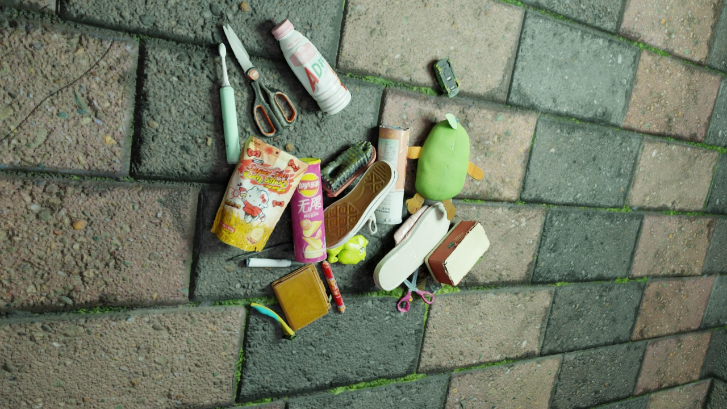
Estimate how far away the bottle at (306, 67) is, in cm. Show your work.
Opposite edges: (278, 24), (342, 109)
Actual size across the line of sight: about 20.9 cm
Apparent size = sqrt((342 - 278)^2 + (109 - 24)^2) = 106 px
Focal length: about 520 px
Distance from the camera = focal length * actual size / apparent size = 520 * 20.9 / 106 = 102.5 cm
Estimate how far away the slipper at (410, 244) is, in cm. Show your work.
Opposite edges: (446, 210), (377, 287)
Actual size across the line of sight: about 24.8 cm
Apparent size = sqrt((446 - 377)^2 + (287 - 210)^2) = 103 px
Distance from the camera = focal length * actual size / apparent size = 520 * 24.8 / 103 = 125.2 cm
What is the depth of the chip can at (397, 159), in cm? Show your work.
Opposite edges: (395, 126), (386, 224)
Actual size across the line of sight: about 22.2 cm
Apparent size = sqrt((395 - 386)^2 + (224 - 126)^2) = 98 px
Distance from the camera = focal length * actual size / apparent size = 520 * 22.2 / 98 = 117.8 cm
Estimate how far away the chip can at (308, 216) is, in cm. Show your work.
Opposite edges: (303, 158), (311, 262)
Actual size across the line of sight: about 21.7 cm
Apparent size = sqrt((311 - 303)^2 + (262 - 158)^2) = 104 px
Distance from the camera = focal length * actual size / apparent size = 520 * 21.7 / 104 = 108.5 cm
